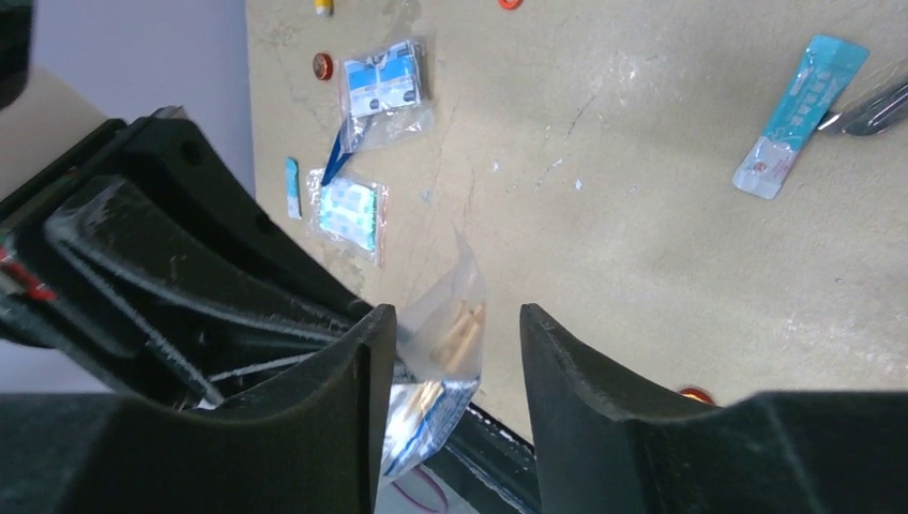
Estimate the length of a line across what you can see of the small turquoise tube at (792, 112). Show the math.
True size: about 2.0 cm
Opposite edges: (778, 103), (815, 126)
Size in the image = sqrt((815 - 778)^2 + (126 - 103)^2) = 44 px
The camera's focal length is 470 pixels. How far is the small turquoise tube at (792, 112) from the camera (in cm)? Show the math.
Depth = focal length * true size / size in the image = 470 * 2.0 / 44 = 21.4 cm
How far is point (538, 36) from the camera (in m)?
0.310
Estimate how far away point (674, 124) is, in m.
0.267
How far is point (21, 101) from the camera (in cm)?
12.3
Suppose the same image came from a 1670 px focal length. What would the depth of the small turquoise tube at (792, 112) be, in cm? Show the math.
Depth = focal length * true size / size in the image = 1670 * 2.0 / 44 = 75.9 cm
